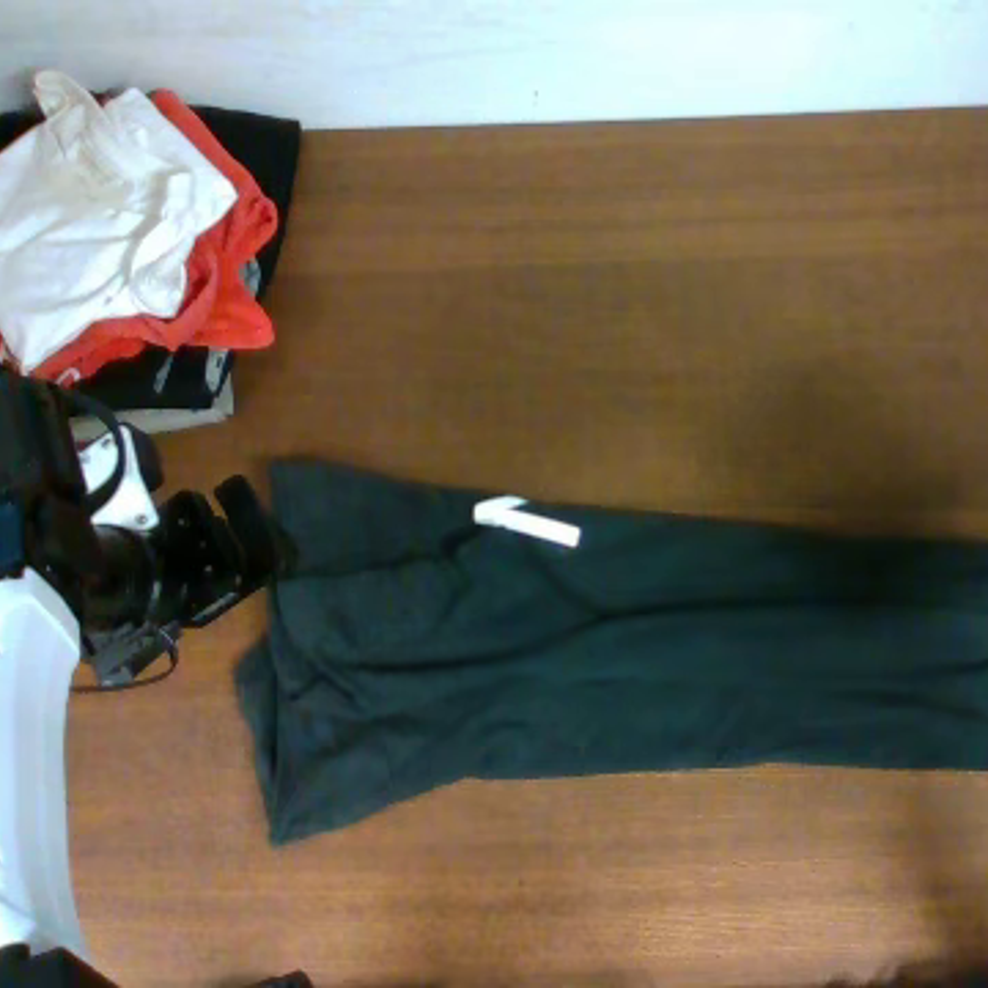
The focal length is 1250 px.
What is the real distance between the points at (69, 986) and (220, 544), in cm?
33.5
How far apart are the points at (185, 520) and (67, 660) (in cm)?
18.4
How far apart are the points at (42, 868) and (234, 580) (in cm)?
26.3
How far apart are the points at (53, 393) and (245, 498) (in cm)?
12.5
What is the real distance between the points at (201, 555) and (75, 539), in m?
0.139
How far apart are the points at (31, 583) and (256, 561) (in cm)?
20.4
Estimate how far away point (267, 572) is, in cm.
71.7
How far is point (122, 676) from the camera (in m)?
0.736
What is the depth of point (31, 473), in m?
0.597
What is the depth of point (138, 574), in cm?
65.6
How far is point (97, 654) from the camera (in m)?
0.710
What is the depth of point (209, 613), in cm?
70.6
